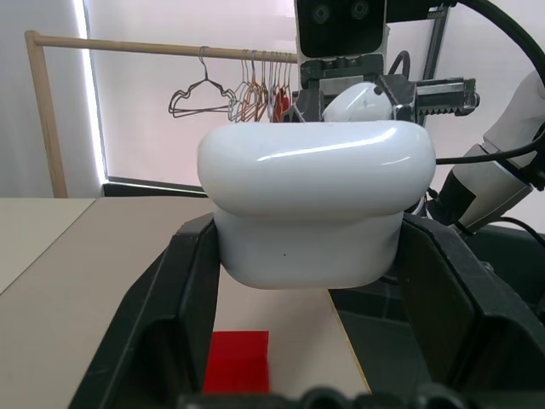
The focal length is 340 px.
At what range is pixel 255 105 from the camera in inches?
40.61

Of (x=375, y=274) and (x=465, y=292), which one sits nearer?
(x=465, y=292)

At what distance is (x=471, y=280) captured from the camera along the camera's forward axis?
64 mm

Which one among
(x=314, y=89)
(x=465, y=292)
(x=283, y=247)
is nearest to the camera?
(x=465, y=292)

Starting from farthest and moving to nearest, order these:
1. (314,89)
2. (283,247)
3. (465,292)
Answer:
(314,89) > (283,247) > (465,292)

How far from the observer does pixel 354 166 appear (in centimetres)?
7.2

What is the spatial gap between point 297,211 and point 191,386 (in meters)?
0.044

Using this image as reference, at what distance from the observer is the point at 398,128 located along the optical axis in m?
0.075

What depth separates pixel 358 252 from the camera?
9.0cm

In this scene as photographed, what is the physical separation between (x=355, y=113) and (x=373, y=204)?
0.209ft

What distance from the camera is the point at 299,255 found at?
91 mm

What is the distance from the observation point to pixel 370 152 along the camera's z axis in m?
0.072

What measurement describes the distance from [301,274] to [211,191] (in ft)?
0.117

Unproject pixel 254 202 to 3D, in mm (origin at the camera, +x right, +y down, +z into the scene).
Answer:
(-4, -1, 75)

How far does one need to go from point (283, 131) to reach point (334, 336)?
29.3 centimetres

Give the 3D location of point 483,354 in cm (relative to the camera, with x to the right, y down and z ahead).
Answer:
(4.0, 2.8, 6.3)

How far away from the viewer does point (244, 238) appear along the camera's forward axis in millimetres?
89

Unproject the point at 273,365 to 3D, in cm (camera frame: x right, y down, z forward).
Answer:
(0.1, 13.9, 29.0)

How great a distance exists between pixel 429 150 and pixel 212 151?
0.049 metres

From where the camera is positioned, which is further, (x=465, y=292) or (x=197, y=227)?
(x=197, y=227)

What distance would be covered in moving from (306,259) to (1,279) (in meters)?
0.467

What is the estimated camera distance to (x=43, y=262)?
44.0 cm

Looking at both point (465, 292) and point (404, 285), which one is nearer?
point (465, 292)
